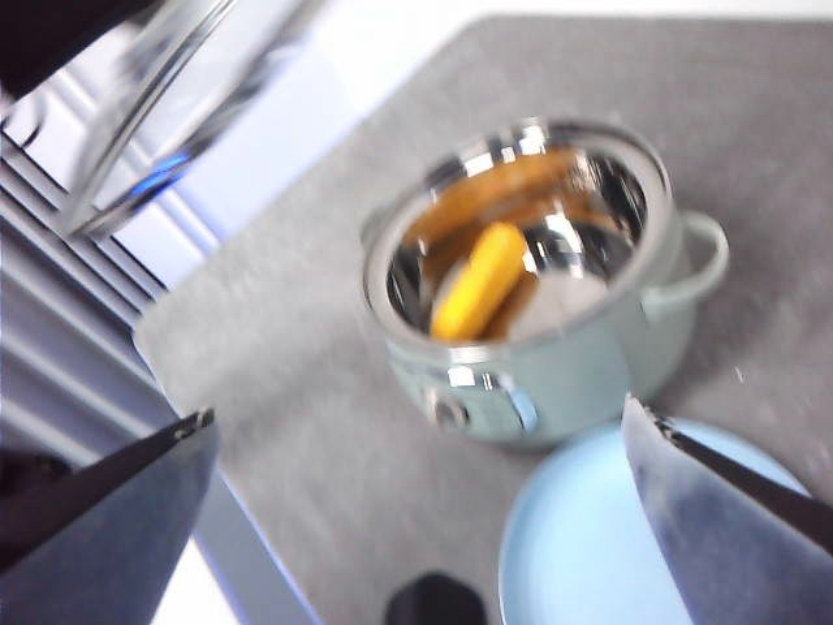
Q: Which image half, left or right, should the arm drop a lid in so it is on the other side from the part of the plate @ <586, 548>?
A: left
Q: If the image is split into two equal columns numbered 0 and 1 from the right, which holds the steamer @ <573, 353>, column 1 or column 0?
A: column 0
